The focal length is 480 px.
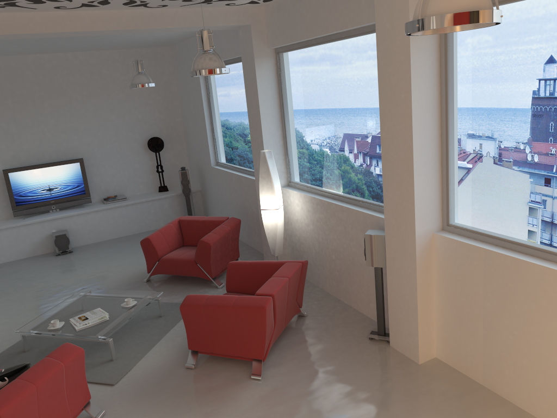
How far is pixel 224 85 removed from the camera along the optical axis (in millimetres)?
7970

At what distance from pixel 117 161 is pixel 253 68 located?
4.63 m

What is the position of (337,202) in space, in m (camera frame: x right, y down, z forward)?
(0.67, -0.07, 5.45)

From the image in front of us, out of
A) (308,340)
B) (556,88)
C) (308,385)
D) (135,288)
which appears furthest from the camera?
(135,288)

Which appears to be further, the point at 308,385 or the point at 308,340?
the point at 308,340

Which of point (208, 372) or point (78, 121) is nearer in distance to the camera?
point (208, 372)

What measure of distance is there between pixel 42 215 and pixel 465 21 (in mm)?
8758

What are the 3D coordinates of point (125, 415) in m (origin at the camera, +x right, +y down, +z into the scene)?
(-1.29, 1.73, 4.06)

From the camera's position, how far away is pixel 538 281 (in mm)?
3316

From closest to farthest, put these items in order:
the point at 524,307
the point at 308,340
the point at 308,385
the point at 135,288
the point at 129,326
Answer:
the point at 524,307 → the point at 308,385 → the point at 308,340 → the point at 129,326 → the point at 135,288

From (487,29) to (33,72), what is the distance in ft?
26.3

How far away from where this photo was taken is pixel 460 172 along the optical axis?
3901mm

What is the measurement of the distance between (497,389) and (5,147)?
28.4 feet

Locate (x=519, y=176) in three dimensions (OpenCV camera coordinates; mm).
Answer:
(1714, -234, 3428)

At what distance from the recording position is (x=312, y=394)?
13.4 ft

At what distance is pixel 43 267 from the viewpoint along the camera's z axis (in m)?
8.03

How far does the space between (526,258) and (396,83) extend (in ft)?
5.42

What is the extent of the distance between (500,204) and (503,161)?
1.07 ft

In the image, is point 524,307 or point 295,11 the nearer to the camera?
point 524,307

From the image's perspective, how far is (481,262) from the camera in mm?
3733

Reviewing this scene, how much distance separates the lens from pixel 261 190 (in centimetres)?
602

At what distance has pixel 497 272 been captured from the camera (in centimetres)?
361

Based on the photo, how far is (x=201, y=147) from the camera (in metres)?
9.31
